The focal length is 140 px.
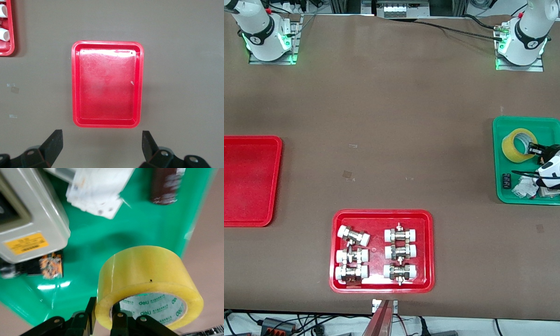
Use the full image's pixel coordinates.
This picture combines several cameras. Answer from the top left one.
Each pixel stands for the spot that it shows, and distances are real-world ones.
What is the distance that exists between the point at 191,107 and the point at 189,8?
1.274 ft

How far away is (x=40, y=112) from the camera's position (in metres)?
0.559

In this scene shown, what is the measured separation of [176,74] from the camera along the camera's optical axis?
1.772 ft

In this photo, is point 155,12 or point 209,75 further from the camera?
point 209,75

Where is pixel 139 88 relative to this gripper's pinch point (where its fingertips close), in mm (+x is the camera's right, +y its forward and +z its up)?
(112, 352, 47)

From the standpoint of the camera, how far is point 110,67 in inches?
20.93

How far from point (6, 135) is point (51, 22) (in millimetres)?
510

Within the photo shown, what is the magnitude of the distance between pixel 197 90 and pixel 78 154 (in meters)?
0.572

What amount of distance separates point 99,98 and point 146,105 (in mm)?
195

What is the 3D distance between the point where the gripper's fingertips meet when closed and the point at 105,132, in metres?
0.436

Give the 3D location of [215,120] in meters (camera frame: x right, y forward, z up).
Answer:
(0.438, 0.571, -0.153)

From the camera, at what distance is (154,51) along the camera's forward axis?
1.724ft

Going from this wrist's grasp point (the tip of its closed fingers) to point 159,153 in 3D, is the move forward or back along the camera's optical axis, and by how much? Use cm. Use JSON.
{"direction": "back", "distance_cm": 5.8}

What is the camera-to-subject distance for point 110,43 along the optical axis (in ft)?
1.623

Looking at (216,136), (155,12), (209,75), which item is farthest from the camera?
(216,136)

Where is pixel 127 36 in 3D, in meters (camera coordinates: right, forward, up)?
(0.057, 0.517, 0.182)

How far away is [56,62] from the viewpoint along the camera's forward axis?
52.9cm

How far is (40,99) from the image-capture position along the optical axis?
1.808ft

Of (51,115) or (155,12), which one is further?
(51,115)

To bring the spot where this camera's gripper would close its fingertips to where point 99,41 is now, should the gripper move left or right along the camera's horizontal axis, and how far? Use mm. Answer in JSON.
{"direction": "left", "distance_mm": 37}

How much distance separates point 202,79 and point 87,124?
0.498m

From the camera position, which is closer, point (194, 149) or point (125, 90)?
point (125, 90)

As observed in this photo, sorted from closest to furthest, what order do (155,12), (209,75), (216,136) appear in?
(155,12) → (209,75) → (216,136)

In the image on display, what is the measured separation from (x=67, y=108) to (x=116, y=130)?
8.67 inches

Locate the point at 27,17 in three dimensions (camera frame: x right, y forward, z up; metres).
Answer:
(-0.322, 0.503, 0.251)

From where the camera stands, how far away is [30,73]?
0.534 meters

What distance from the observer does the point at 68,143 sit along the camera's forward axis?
58.1cm
